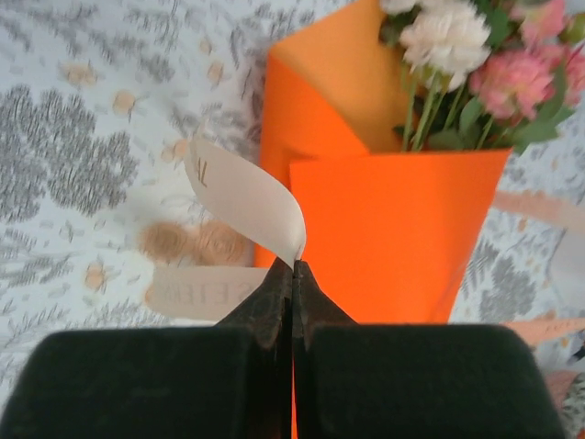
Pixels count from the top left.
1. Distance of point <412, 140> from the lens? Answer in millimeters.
349 mm, roughly.
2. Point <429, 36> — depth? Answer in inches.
Roughly 11.5 in.
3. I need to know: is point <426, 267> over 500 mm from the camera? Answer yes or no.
No.
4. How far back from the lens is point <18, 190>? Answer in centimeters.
Roughly 21.2 cm from the viewpoint.
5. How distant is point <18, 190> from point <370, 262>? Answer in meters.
They're about 0.257 m apart.
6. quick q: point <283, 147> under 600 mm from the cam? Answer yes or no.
Yes.
